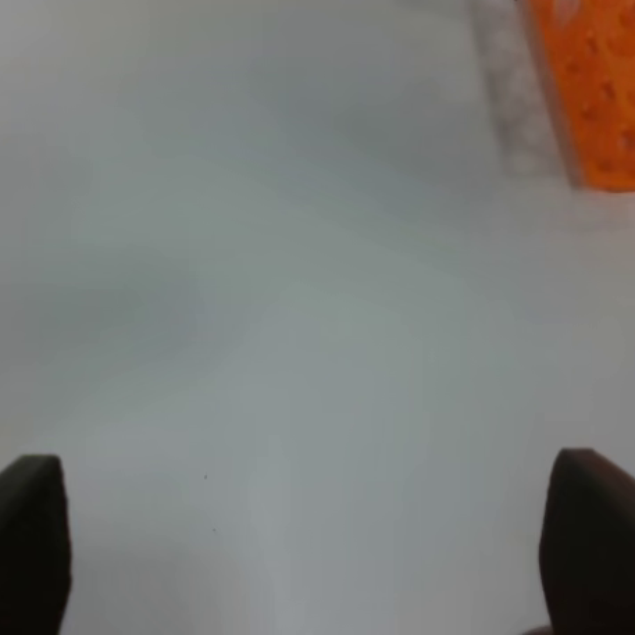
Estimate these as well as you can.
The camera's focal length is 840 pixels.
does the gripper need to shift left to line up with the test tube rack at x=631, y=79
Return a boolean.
false

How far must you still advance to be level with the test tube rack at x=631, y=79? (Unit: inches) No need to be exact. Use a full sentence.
The approach depth from the fingertips to the test tube rack at x=631, y=79 is about 12 inches.

